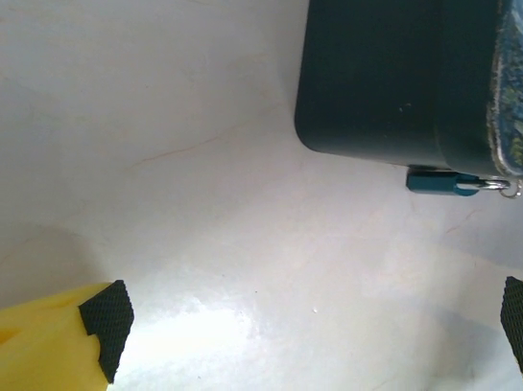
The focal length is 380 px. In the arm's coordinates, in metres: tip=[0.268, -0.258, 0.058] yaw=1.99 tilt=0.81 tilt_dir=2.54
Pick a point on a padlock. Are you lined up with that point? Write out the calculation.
Padlock: pixel (403, 47)
Going straight down, the gripper lands at: (229, 260)
Error right in the picture: about 0.026 m
Error up in the picture: about 0.064 m
Picture right, in the arm's axes = (cos(yaw), sin(yaw)) = (cos(1.99), sin(1.99)) = (-0.407, 0.913)
Picture up, in the arm's axes = (-sin(yaw), cos(yaw)) = (-0.913, -0.407)
Move = error right * picture right + error up * picture up = 0.026 * (-0.407, 0.913) + 0.064 * (-0.913, -0.407) = (-0.069, -0.002) m
Target = tip + move = (0.268, -0.258) + (-0.069, -0.002) = (0.199, -0.260) m
Length of the move = sqrt((-0.069)^2 + (-0.002)^2) = 0.069 m
Lined up (within 0.02 m)? 0.069 >= 0.02, so no
